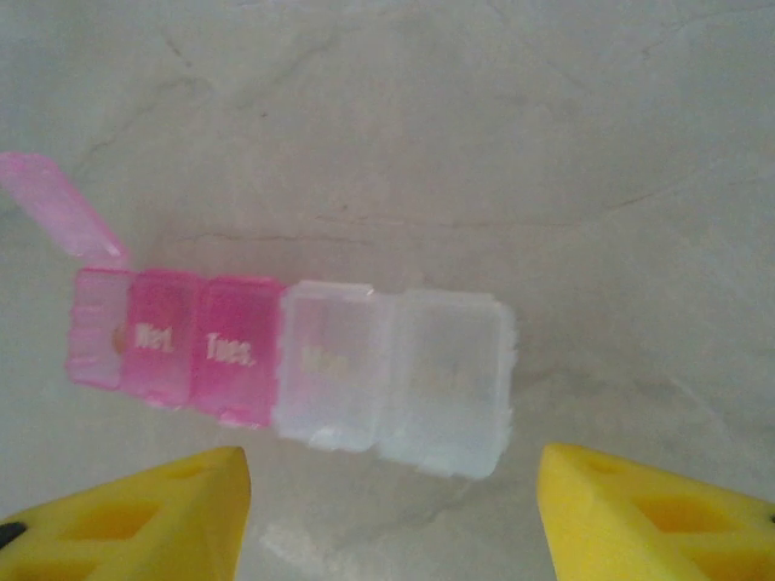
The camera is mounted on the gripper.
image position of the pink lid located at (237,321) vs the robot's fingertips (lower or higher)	higher
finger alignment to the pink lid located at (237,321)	left: 41 millimeters and up: 8 millimeters
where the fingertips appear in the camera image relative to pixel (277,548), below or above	above
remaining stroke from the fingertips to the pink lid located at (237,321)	45 millimeters
